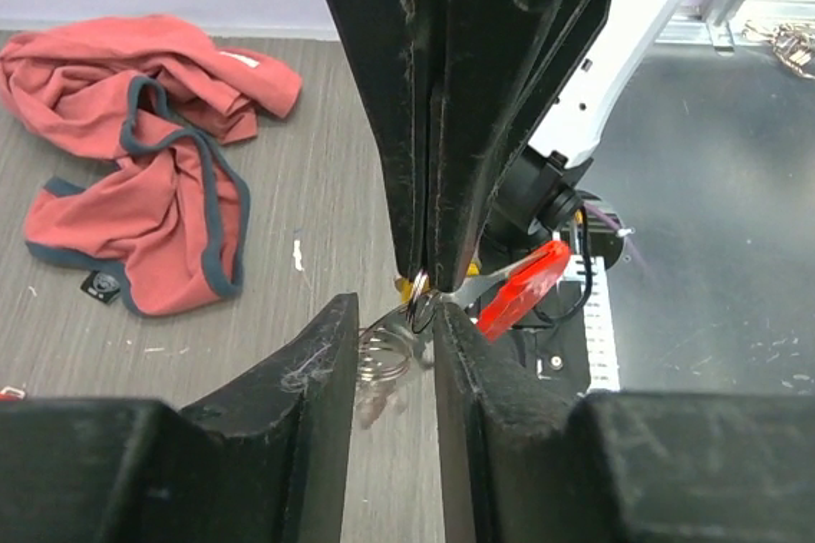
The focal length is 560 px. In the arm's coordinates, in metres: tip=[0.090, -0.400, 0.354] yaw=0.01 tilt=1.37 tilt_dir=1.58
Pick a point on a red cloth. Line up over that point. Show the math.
Red cloth: pixel (161, 222)
Spot straight below the gripper: (393, 306)
Error right in the image ≈ -0.230 m
Error up in the image ≈ 0.207 m
Image right, in the arm's axes = (cos(yaw), sin(yaw)) = (cos(0.01), sin(0.01)) = (1.000, 0.010)
Image up, in the arm's axes = (-sin(yaw), cos(yaw)) = (-0.010, 1.000)
Move = error right × image right + error up × image up = -0.230 × (1.000, 0.010) + 0.207 × (-0.010, 1.000) = (-0.232, 0.205) m
Target = tip + move = (0.090, -0.400) + (-0.232, 0.205) = (-0.142, -0.195) m
Distance to move = √((-0.232)² + 0.205²) = 0.310 m
Lined up to begin with (within 0.02 m)? 0.310 ≥ 0.02, so no
